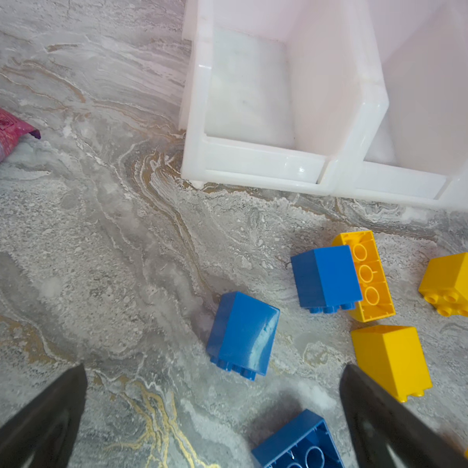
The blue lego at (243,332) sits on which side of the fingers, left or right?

right

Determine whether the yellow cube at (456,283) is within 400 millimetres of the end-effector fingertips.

yes

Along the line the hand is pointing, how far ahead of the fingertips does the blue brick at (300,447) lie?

2.8 centimetres

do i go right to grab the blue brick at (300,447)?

yes

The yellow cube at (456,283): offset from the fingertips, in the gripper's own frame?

right: 20.1 centimetres; down: 4.7 centimetres; forward: 11.2 centimetres

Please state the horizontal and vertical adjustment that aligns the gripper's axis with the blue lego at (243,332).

right: 1.9 centimetres; down: 3.7 centimetres

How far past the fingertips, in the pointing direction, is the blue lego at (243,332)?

5.5 centimetres

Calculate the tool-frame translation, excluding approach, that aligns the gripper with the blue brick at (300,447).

right: 5.5 centimetres; down: 10.2 centimetres

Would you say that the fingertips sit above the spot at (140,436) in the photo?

yes

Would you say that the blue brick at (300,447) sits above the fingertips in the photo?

no

